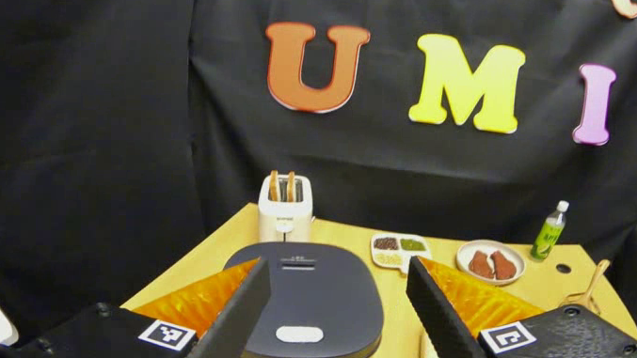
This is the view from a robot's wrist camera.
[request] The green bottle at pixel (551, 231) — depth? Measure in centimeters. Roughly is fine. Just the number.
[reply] 57
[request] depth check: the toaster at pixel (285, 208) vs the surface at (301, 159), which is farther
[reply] surface at (301, 159)
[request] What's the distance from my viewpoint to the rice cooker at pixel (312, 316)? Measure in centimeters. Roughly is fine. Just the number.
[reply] 31
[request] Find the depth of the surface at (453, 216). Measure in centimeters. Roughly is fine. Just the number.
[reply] 86
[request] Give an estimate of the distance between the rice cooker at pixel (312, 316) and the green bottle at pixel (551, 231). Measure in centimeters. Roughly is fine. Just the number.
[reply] 63
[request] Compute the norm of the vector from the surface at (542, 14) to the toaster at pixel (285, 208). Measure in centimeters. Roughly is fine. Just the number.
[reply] 95
